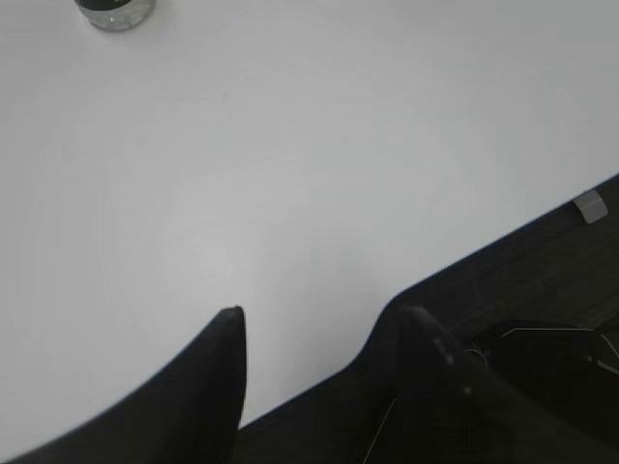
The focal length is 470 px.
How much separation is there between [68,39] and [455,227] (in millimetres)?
340

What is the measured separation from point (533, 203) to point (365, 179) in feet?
0.389

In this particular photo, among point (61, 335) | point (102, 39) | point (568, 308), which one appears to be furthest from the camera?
point (568, 308)

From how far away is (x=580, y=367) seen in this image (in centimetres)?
69.0

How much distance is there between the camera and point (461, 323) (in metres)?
1.083

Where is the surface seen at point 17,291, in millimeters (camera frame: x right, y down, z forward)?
(-195, 51, 320)

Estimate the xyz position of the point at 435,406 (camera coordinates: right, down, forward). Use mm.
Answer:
(23, 36, 89)

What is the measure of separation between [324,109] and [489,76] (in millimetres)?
132

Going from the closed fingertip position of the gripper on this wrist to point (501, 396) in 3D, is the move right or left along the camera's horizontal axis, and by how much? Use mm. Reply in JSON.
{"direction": "right", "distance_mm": 29}

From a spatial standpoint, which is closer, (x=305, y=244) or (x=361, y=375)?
(x=305, y=244)

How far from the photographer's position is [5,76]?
0.380 m

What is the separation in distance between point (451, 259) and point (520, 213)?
0.061 m

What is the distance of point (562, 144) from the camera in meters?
0.352

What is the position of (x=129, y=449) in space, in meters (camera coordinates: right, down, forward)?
(-0.024, 0.031, 0.063)

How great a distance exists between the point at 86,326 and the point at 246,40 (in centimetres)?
24.7

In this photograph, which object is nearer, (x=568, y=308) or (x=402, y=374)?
(x=402, y=374)

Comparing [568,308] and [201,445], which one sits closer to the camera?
[201,445]

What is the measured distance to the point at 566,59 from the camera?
0.378 meters

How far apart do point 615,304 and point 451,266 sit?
996 millimetres

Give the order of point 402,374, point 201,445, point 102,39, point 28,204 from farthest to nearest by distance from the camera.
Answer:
point 102,39 → point 28,204 → point 402,374 → point 201,445

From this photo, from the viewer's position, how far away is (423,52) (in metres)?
0.382

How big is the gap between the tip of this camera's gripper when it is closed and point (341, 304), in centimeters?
19.8

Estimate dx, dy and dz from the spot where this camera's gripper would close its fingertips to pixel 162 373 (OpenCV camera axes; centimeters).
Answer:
(-2.9, -0.3, -3.4)

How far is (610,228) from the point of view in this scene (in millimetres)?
1162

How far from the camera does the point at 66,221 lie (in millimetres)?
337

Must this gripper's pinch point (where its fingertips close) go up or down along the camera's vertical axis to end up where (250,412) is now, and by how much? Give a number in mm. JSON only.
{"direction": "down", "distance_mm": 90}

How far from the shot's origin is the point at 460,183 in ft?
1.126
